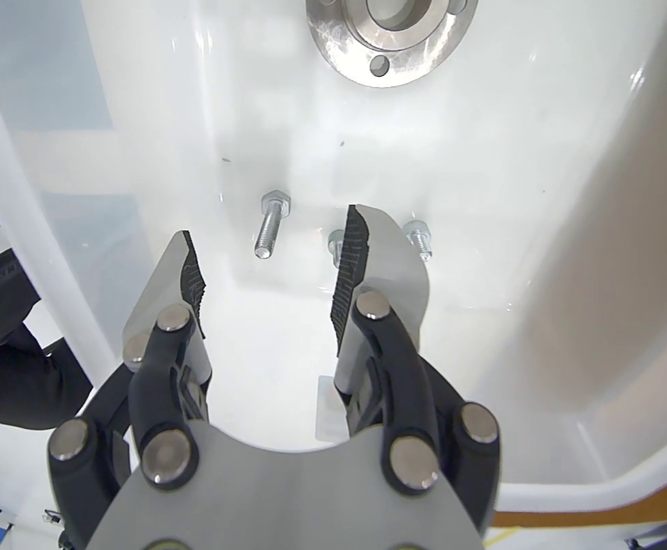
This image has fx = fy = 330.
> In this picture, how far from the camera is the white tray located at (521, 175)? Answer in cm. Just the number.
14.7
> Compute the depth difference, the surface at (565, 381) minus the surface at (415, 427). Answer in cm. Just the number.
10.0
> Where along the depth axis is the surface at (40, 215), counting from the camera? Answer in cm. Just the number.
5.6
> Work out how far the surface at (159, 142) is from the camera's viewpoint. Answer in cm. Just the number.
13.7
